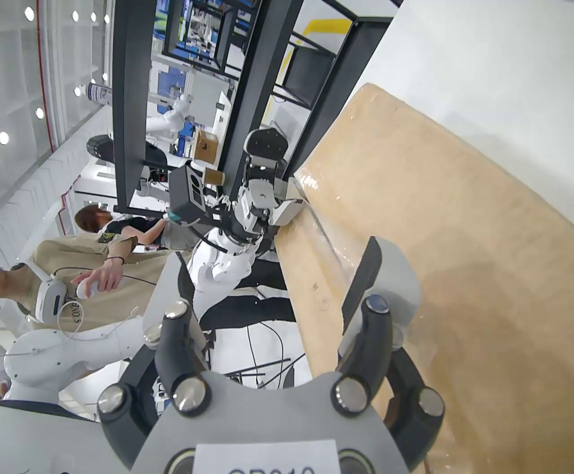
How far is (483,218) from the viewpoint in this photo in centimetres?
11.8

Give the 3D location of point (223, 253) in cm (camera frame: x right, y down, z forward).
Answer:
(-9.7, 3.6, 36.9)

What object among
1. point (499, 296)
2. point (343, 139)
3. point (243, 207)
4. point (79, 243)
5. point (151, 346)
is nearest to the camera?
point (151, 346)

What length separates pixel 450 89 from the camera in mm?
287

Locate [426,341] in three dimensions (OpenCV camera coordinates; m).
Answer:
(0.095, 0.070, 0.135)

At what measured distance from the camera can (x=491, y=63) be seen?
0.240 m

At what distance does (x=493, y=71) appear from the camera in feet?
0.780

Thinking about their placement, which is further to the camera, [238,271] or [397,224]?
[238,271]

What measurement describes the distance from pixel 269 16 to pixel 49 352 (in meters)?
0.910

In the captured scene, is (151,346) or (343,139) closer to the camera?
(151,346)

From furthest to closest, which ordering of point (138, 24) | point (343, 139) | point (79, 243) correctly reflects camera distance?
point (79, 243), point (138, 24), point (343, 139)

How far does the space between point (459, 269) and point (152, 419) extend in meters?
0.165

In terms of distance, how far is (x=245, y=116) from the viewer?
61.7cm

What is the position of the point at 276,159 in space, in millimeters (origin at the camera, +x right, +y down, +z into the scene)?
(-6, -103, 306)

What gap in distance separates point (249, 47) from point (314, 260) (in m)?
0.726

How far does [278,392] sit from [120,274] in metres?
0.757

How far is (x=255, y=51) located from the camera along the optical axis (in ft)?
2.025

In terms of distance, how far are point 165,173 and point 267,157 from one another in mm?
1086

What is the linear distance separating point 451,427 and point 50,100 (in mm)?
5451

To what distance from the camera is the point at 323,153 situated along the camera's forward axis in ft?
0.808

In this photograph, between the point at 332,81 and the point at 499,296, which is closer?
the point at 499,296

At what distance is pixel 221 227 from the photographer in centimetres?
32.4

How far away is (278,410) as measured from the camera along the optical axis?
0.053 m
